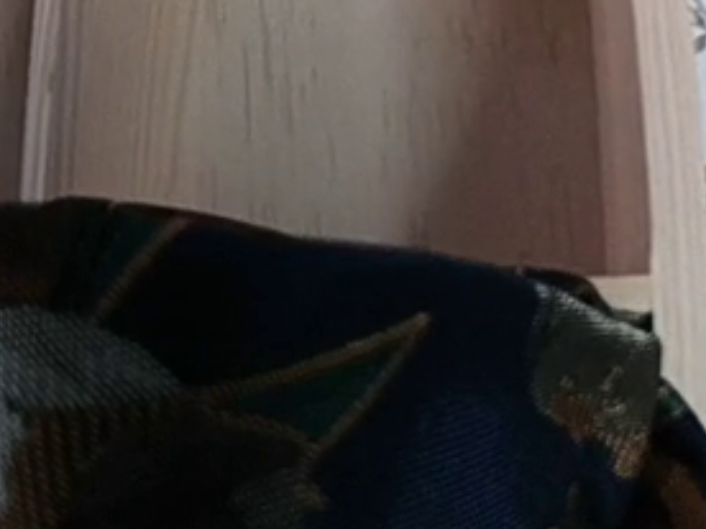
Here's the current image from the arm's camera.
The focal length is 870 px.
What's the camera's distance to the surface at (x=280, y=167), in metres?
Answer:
around 0.155 m
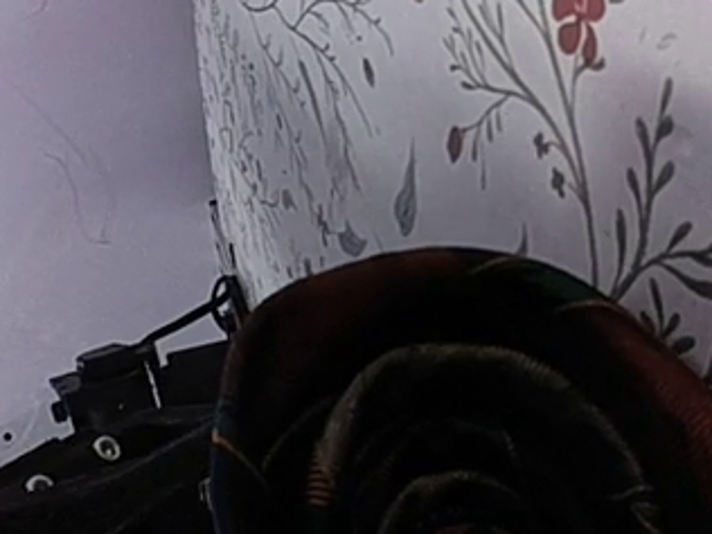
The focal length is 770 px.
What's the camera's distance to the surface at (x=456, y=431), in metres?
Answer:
around 0.100 m
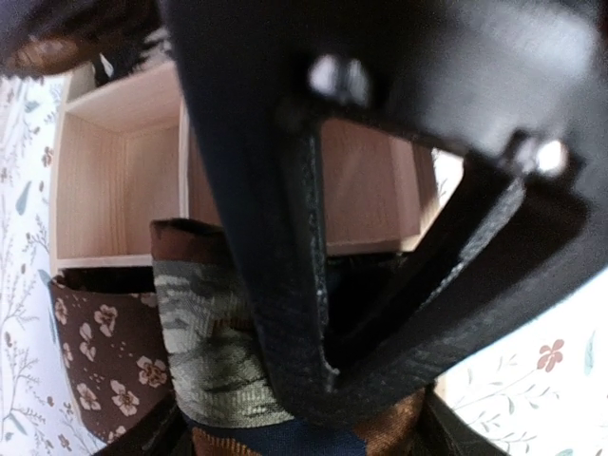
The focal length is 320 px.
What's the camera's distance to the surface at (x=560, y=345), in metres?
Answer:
around 0.119 m
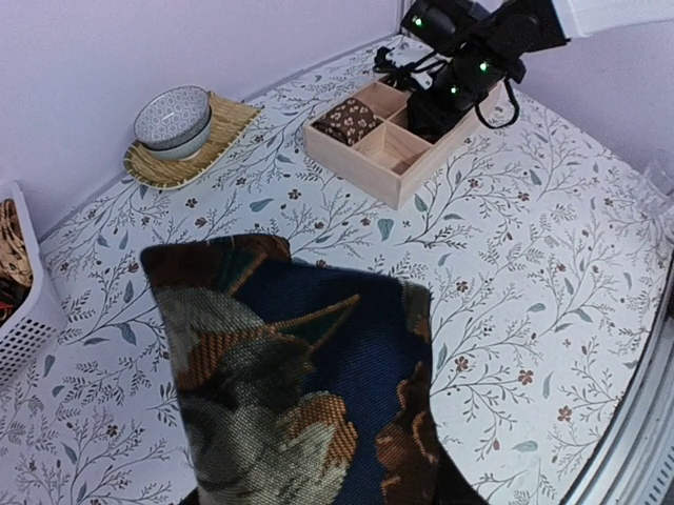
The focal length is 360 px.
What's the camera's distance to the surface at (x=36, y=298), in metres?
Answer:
around 0.271 m
